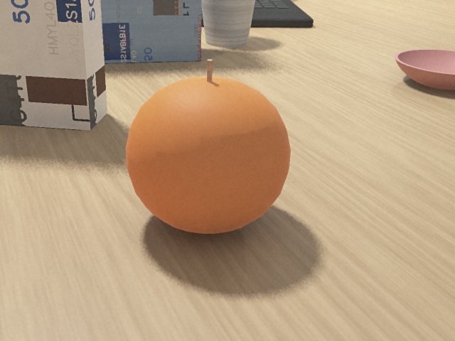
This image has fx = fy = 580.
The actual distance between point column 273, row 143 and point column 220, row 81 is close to 40 mm.
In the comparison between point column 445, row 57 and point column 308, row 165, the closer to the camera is point column 308, row 165.
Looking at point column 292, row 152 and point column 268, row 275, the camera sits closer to point column 268, row 275.
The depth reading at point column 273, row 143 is 261 mm.
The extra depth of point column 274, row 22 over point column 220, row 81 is 491 mm.
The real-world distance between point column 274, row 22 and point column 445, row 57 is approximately 256 mm.
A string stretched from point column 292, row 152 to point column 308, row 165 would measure 23 mm.
